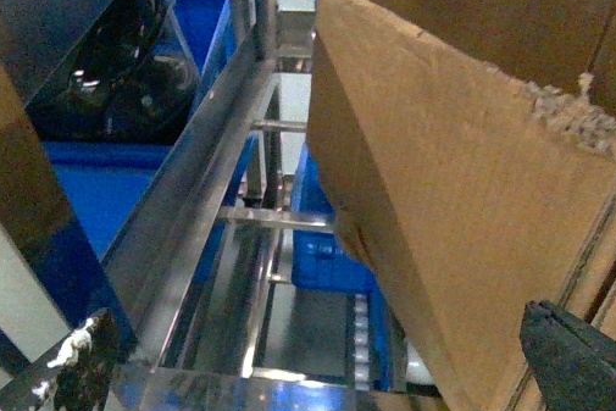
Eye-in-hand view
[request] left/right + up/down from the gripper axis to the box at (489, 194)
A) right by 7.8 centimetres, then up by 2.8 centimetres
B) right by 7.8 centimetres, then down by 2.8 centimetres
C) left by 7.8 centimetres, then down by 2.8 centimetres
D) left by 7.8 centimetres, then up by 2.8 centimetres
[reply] B
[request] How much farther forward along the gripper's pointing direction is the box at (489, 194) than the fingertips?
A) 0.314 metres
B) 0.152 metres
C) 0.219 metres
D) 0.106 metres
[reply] D
